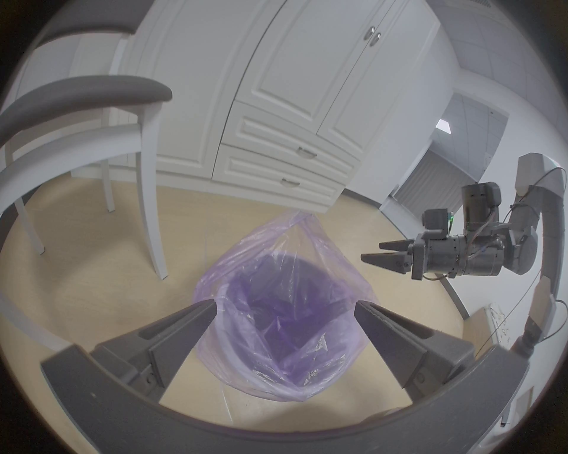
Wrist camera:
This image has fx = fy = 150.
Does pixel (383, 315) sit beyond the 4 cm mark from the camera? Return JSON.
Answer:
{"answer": true}
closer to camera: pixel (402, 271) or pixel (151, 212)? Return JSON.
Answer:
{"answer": "pixel (402, 271)"}
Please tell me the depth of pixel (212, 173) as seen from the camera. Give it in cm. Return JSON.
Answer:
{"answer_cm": 64.2}
